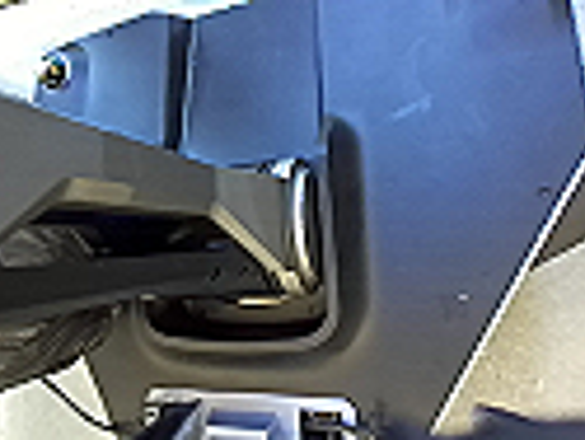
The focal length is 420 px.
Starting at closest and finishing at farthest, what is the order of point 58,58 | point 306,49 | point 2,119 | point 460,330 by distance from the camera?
1. point 2,119
2. point 460,330
3. point 306,49
4. point 58,58

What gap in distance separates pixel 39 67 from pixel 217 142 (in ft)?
0.976

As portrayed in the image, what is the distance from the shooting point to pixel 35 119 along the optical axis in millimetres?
142

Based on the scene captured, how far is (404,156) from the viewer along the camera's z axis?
39.0 centimetres

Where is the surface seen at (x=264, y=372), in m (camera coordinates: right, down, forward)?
(-0.026, 0.143, 0.395)

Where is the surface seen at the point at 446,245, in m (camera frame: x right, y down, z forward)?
(0.133, 0.022, 0.368)

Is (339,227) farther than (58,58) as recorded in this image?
No

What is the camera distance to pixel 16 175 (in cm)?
13.2

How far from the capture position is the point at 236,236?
28.2cm

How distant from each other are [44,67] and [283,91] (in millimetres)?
348

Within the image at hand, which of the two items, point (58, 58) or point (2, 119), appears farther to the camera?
point (58, 58)

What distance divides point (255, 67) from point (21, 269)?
16.29 inches

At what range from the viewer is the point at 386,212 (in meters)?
0.386

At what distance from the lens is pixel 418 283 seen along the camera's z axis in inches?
14.50

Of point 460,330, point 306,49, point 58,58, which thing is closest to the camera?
point 460,330

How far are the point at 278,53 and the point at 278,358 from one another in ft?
1.122

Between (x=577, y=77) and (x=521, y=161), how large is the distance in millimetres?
83

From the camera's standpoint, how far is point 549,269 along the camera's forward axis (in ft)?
1.975

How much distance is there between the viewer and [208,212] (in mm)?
255

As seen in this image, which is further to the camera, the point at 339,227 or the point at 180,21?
the point at 180,21

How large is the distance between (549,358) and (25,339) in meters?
0.634

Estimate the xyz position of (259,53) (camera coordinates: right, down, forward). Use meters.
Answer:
(-0.040, -0.201, 0.510)

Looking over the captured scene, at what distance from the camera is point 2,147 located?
0.420 feet
